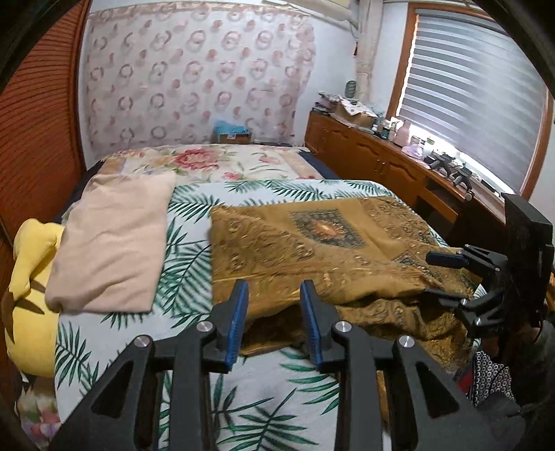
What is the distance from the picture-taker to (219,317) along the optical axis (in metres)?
0.084

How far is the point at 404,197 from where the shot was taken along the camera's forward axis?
127.2 cm

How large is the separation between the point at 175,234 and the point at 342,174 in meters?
1.832

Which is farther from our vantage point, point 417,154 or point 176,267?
point 417,154

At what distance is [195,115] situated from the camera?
1.694 meters

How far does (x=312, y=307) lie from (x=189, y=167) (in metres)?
1.132

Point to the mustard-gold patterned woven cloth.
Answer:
[312, 239]

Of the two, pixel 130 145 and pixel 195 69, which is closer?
pixel 195 69

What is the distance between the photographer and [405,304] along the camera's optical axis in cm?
17.5

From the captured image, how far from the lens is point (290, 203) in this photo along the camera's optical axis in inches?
14.15

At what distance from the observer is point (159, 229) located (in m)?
0.243

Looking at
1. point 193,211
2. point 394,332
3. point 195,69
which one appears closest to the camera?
point 394,332

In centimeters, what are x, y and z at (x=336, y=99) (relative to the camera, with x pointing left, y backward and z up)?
(-58.9, -170.8, 125.7)

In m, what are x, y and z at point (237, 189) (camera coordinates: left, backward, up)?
(0.070, -0.386, 0.076)

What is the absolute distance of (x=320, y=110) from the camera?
6.490 feet

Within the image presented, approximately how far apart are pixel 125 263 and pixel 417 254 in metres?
0.408

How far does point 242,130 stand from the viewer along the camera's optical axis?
1.854 meters

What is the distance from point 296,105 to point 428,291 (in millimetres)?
2268

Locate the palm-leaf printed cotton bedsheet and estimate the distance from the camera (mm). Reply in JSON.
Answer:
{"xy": [187, 267], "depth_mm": 232}
